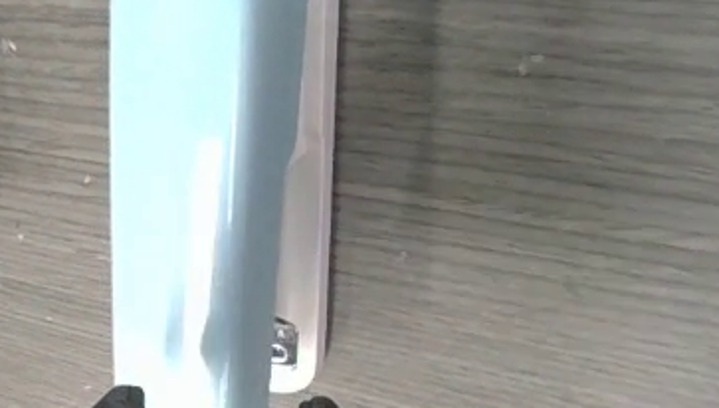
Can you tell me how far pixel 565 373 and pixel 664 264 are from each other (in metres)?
0.031

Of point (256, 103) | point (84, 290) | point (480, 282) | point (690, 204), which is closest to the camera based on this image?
point (256, 103)

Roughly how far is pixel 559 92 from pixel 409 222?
0.040m

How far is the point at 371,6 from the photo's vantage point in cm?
16.4

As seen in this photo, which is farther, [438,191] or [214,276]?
[438,191]

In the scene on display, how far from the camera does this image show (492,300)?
0.181 metres

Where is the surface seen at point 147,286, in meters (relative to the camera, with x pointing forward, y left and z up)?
(0.150, 0.038, -0.015)

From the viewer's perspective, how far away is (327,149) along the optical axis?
176mm

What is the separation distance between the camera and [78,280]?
221 mm

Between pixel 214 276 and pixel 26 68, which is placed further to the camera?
pixel 26 68

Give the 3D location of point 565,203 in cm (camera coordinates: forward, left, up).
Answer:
(16.7, -3.7, 0.0)

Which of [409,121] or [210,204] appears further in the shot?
[409,121]

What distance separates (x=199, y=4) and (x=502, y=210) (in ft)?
0.237

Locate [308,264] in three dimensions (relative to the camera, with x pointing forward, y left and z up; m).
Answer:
(0.187, 0.012, -0.013)

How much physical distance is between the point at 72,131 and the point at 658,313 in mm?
134

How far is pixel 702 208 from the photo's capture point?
0.159 meters

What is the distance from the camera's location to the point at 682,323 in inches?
6.66

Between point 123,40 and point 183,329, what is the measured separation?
5.0 cm

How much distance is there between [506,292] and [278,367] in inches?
2.15

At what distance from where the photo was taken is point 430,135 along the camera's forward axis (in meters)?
0.171

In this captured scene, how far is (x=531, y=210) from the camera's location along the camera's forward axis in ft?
0.558

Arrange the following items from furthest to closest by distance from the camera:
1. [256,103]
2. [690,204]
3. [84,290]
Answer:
1. [84,290]
2. [690,204]
3. [256,103]

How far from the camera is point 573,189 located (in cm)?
16.6
